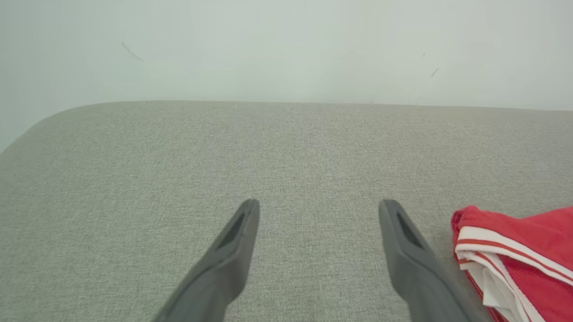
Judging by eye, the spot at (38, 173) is 32cm from the camera.
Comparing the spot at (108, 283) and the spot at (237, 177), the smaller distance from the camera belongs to the spot at (108, 283).
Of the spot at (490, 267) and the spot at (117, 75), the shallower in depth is the spot at (490, 267).
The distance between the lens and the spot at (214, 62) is 57cm.
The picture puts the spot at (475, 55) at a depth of 57cm.
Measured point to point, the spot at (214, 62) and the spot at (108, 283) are 44cm apart.
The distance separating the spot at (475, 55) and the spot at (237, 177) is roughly 54cm.
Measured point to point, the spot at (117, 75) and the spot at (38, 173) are 32cm apart.
